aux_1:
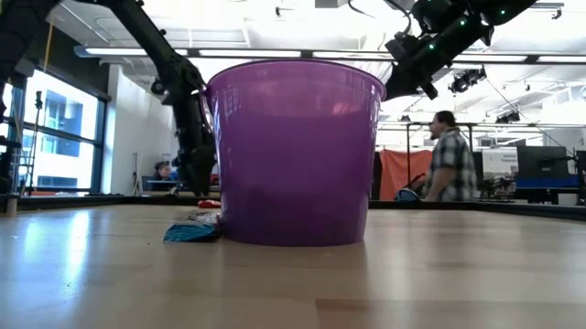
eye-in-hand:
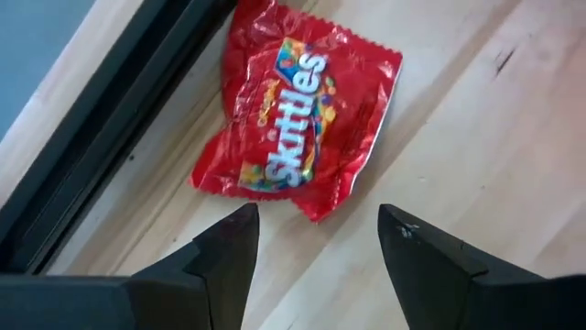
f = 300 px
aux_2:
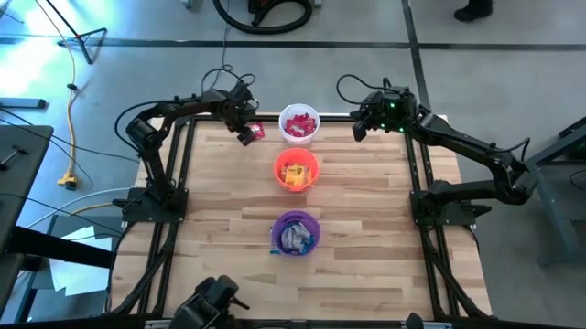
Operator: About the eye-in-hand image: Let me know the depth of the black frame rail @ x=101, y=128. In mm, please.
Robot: 113
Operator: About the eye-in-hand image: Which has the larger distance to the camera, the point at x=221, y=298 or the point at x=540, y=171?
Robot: point at x=540, y=171
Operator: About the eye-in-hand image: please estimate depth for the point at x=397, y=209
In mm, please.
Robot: 100
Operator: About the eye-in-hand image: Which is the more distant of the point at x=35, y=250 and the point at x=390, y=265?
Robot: point at x=35, y=250
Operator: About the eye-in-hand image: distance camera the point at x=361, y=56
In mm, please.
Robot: 121
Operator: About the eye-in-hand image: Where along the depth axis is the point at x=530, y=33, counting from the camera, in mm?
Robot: 129
